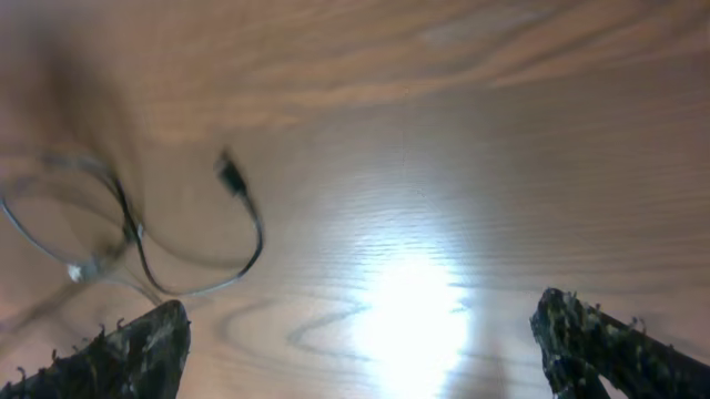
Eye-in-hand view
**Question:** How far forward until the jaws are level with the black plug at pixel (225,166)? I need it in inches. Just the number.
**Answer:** 10.5

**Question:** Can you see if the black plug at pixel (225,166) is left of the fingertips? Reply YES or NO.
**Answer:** YES

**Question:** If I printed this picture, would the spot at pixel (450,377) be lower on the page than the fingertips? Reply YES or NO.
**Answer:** YES

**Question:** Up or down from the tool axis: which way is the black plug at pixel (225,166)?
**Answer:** down

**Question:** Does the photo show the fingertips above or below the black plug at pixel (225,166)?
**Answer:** below

